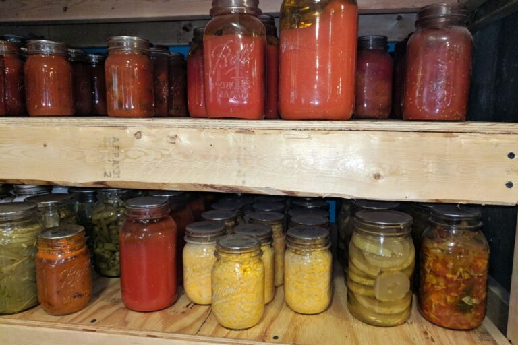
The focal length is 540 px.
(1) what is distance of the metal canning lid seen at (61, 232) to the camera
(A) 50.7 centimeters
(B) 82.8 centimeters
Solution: (B) 82.8 centimeters
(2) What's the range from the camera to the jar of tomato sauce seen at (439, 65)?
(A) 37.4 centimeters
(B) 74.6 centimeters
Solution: (B) 74.6 centimeters
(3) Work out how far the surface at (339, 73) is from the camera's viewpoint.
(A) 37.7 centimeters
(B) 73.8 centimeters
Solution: (B) 73.8 centimeters
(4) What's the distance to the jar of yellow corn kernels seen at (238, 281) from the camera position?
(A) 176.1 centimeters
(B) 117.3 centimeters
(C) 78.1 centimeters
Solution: (C) 78.1 centimeters
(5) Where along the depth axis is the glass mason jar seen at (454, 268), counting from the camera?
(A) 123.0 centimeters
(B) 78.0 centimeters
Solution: (B) 78.0 centimeters
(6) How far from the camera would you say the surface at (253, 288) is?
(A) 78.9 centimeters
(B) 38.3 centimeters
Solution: (A) 78.9 centimeters
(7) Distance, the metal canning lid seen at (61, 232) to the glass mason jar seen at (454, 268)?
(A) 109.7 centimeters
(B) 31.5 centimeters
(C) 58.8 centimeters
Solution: (C) 58.8 centimeters
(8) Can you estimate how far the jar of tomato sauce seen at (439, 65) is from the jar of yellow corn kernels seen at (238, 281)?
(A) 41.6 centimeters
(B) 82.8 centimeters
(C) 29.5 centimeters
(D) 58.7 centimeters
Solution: (A) 41.6 centimeters
